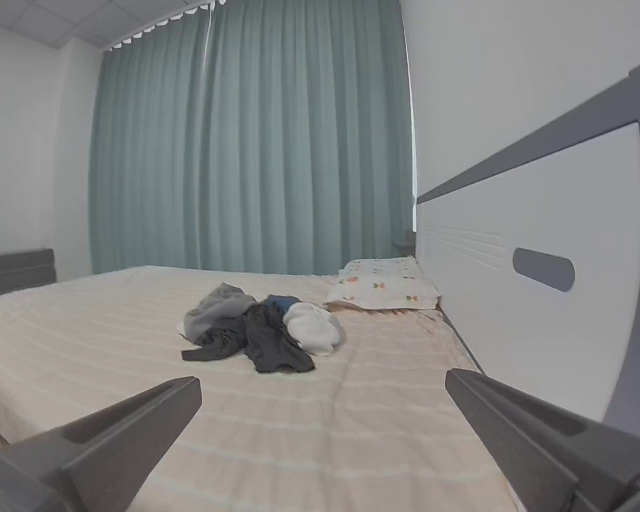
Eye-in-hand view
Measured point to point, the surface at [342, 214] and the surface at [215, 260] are 110.5 cm apart.
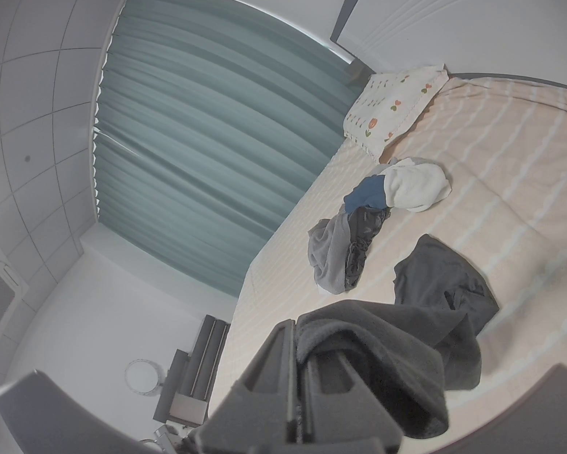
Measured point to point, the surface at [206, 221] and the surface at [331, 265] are 196.1 cm apart.
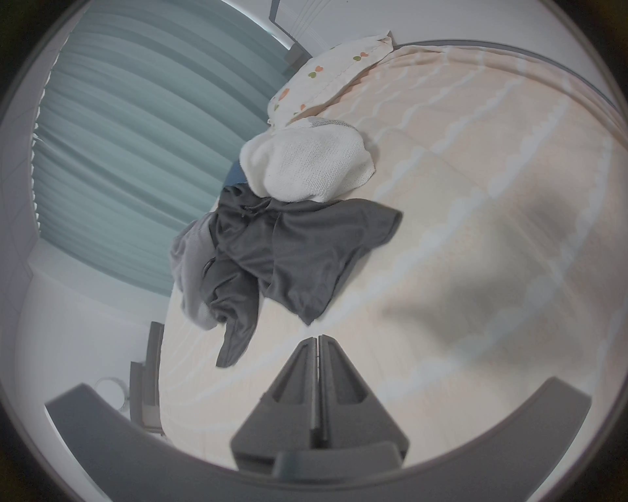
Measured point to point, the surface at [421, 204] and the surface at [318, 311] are 13.4 cm apart.
